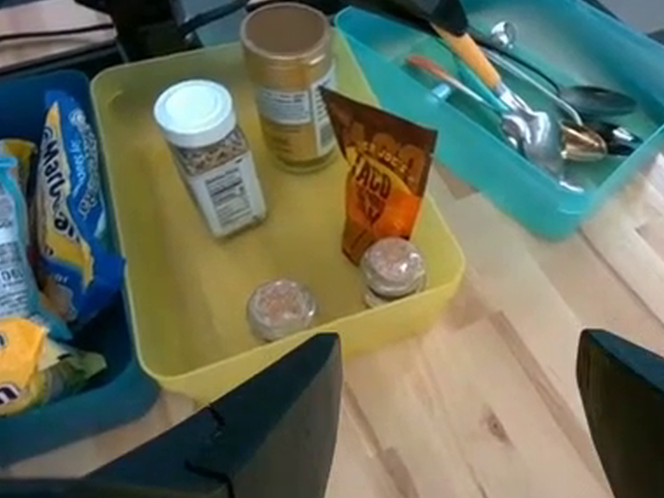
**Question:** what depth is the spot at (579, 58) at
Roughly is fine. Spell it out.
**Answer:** fifty centimetres

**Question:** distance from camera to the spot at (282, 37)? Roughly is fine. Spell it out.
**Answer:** thirty-eight centimetres

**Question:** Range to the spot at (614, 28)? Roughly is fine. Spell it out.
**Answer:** forty-six centimetres

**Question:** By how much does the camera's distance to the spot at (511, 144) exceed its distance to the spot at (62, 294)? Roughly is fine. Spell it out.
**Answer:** ten centimetres

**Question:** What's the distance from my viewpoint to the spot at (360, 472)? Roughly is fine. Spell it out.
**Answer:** thirty-three centimetres

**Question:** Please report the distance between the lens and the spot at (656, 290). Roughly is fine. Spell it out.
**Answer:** thirty-eight centimetres

